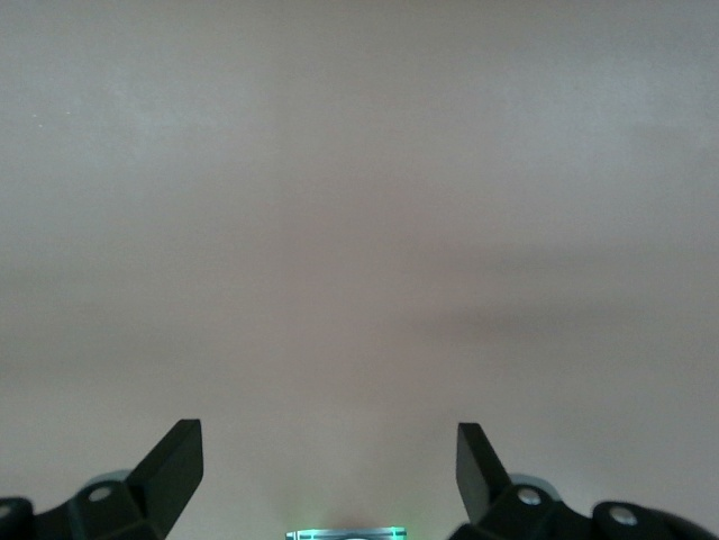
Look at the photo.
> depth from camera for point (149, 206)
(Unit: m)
0.568 m from the camera.
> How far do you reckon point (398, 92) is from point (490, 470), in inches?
It's about 20.3 in.
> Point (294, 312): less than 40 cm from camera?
no
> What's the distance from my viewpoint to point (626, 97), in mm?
I'd estimate 558 mm.
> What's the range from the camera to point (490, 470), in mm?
117 mm, roughly.
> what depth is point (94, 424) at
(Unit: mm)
641 mm from the camera.
